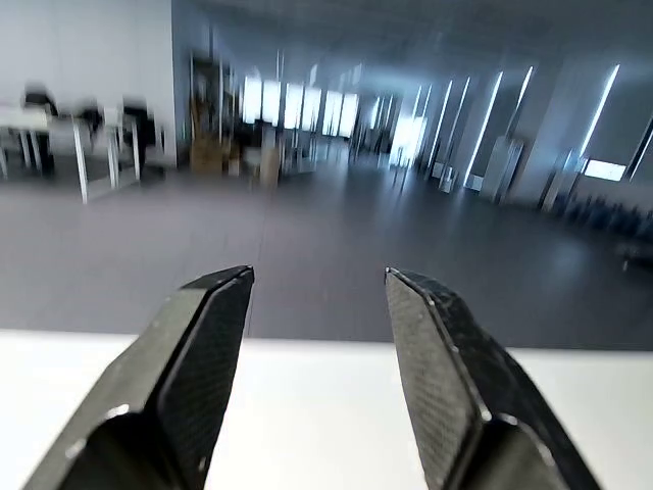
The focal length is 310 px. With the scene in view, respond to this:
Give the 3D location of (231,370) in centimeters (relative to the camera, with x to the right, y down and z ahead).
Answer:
(-2.5, 2.9, 8.1)

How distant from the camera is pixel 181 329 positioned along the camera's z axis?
0.063m

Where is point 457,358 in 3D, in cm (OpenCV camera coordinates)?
(2.4, 1.8, 5.7)

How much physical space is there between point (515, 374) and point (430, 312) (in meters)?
0.019

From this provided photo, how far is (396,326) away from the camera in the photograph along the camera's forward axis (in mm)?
89

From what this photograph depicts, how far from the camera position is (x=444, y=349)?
2.37 inches

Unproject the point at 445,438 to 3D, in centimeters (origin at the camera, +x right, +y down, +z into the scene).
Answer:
(2.2, 3.3, 5.8)

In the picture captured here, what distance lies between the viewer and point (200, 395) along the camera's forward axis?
0.208 feet

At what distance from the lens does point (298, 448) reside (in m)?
0.327

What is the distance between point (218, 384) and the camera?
0.073m

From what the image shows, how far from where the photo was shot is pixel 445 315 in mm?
66

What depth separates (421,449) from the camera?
0.068m

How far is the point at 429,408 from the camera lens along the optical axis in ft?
0.213
